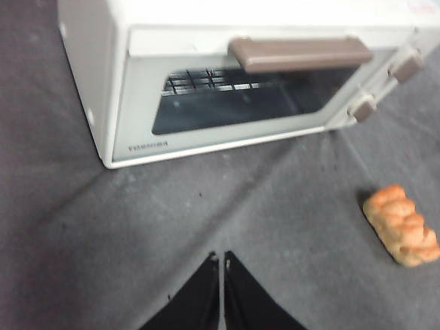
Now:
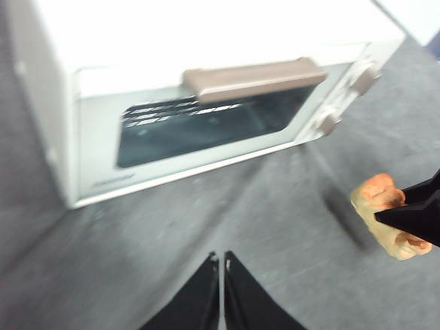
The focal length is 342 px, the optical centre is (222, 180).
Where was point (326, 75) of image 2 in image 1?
[372, 56]
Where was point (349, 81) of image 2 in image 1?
[391, 68]
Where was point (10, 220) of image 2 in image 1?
[47, 175]
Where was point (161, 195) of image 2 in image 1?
[190, 167]
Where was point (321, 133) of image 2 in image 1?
[354, 120]
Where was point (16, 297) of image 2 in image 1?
[50, 248]
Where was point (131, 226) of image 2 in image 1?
[160, 193]
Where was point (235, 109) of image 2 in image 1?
[269, 87]
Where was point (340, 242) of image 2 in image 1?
[363, 230]
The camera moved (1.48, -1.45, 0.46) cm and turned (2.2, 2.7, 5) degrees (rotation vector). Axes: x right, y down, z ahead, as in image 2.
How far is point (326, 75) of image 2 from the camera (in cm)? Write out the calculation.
In image 1: (372, 56)
Lens distortion: small
With the camera's turn undone = (372, 56) rotated by (-2.2, -2.7, -5) degrees = (341, 61)
Disparity in x = 341 − 326 = 15 px
Pixels from centre = 341 − 222 = 119 px
Depth = (focal length × move right − pixels from centre × move ahead) / disparity = (342 × 1.48 − 119 × 0.46) / 15 = (506.16 − 54.74) / 15 = 451.42 / 15 = 30.1 cm
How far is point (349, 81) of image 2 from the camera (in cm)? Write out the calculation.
In image 1: (391, 68)
Lens distortion: small
With the camera's turn undone = (391, 68) rotated by (-2.2, -2.7, -5) degrees = (360, 71)
Disparity in x = 360 − 349 = 11 px
Pixels from centre = 360 − 222 = 138 px
Depth = (focal length × move right − pixels from centre × move ahead) / disparity = (342 × 1.48 − 138 × 0.46) / 11 = (506.16 − 63.48) / 11 = 442.68 / 11 = 40.2 cm
